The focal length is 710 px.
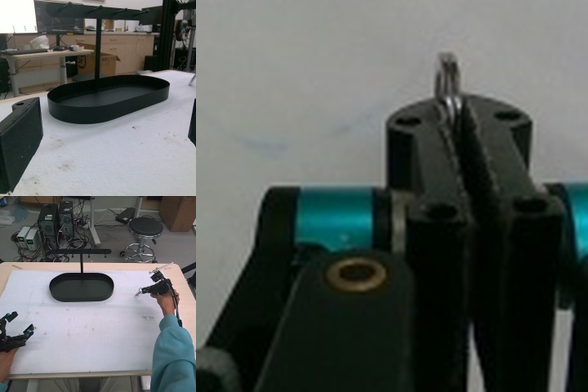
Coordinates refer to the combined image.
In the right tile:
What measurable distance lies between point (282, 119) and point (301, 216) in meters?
0.09

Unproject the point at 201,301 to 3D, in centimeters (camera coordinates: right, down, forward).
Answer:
(-4.2, 2.3, 15.9)

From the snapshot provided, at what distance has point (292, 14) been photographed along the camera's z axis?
0.572 ft

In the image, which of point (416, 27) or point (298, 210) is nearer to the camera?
point (298, 210)

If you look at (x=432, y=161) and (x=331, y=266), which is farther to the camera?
(x=432, y=161)

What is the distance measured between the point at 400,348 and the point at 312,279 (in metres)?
0.01

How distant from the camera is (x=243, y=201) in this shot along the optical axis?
164 millimetres

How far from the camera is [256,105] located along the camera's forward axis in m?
0.17

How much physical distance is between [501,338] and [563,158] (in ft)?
0.28

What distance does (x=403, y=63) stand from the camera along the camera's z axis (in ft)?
0.55

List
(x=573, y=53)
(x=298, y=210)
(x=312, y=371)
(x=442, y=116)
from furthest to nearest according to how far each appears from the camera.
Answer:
1. (x=573, y=53)
2. (x=442, y=116)
3. (x=298, y=210)
4. (x=312, y=371)

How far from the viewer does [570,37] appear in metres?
0.17

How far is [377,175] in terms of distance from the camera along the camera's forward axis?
16.2 centimetres

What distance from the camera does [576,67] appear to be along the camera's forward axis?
0.16 metres

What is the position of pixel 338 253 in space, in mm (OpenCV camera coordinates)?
(-6, 6, 75)

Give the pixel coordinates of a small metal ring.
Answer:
(445,79)

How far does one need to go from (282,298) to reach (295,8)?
11.3 cm

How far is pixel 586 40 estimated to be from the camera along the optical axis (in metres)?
0.17
